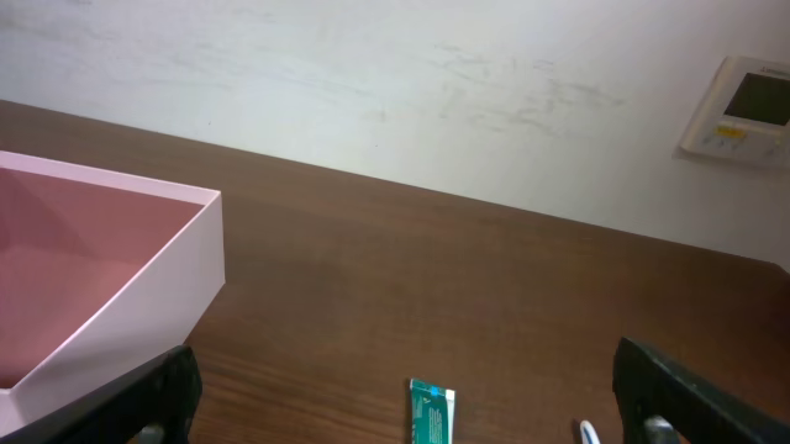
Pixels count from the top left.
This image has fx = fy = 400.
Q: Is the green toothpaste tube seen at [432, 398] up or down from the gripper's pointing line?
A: down
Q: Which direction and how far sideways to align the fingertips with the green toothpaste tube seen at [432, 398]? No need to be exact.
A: 0.03 metres to the right
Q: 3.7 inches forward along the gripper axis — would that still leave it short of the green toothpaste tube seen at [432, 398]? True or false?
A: true
